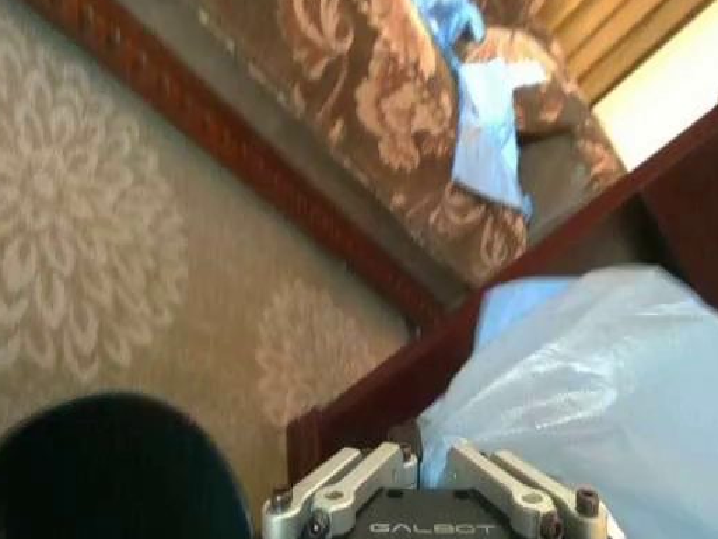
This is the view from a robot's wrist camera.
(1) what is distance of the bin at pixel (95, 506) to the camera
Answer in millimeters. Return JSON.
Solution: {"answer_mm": 436}
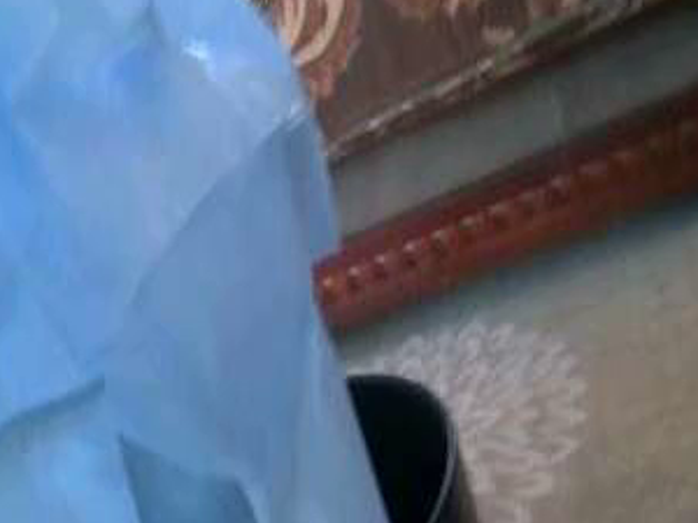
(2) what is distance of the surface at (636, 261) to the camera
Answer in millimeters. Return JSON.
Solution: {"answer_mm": 975}
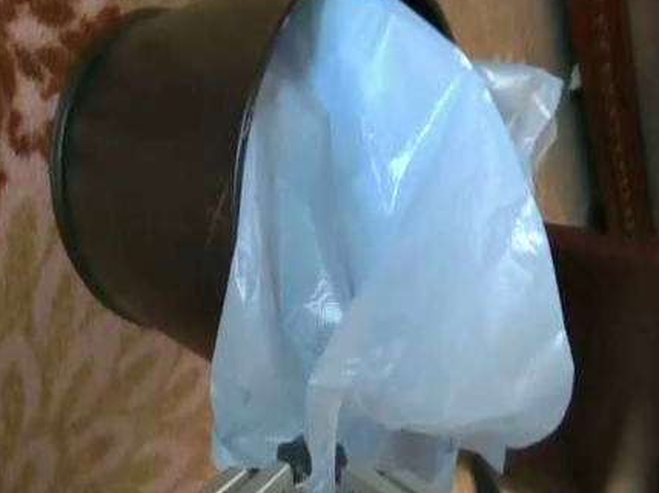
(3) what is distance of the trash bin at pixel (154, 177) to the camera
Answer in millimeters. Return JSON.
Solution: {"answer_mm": 287}
